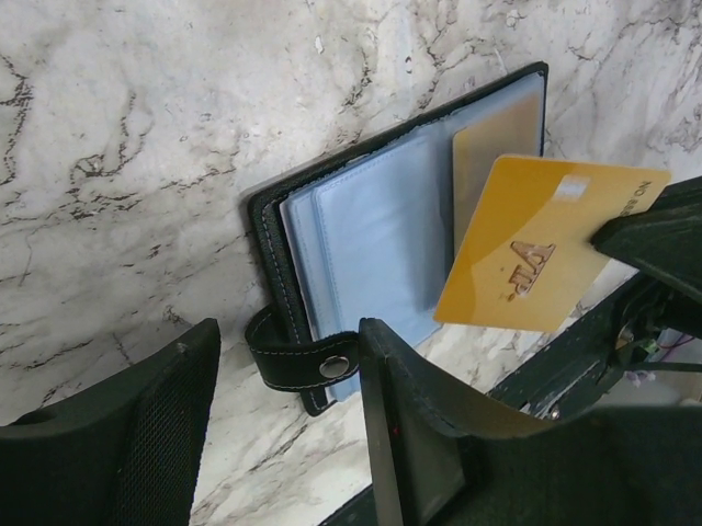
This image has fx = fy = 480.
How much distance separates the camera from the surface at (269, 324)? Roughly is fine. ~17 centimeters
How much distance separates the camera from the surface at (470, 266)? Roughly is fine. ~19 centimeters
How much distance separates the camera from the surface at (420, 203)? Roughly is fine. ~19 centimeters
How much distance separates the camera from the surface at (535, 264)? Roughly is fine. ~18 centimeters
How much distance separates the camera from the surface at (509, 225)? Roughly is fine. ~17 centimeters
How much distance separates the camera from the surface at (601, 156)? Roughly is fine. ~30 centimeters
